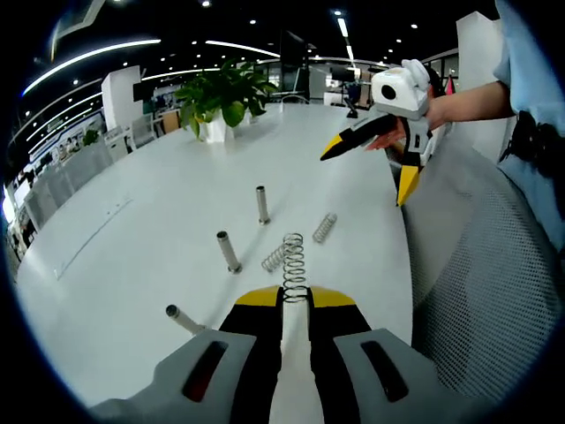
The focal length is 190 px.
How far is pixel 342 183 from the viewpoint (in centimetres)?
36.3

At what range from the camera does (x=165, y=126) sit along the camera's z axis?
3320mm

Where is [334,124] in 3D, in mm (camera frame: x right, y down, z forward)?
(213, -398, 827)

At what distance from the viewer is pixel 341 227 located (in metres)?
0.262

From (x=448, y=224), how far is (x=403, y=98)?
0.589 ft

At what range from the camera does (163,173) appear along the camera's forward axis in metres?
0.437

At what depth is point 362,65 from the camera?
4.296 meters

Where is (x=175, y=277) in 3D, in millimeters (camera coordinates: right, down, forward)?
(-144, 90, 189)

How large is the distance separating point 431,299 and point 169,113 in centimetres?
479.0

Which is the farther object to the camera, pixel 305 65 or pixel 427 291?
pixel 305 65

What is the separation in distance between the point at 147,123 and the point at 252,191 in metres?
3.200

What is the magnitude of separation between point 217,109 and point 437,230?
2.156 ft

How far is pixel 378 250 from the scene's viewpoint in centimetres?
22.4

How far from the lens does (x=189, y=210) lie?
299 millimetres

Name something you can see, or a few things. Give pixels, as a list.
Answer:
- mesh chair (477, 291)

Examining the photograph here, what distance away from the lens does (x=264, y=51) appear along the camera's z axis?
4472 mm

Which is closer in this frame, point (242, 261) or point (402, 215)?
point (242, 261)

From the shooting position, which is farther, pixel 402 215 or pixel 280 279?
pixel 402 215
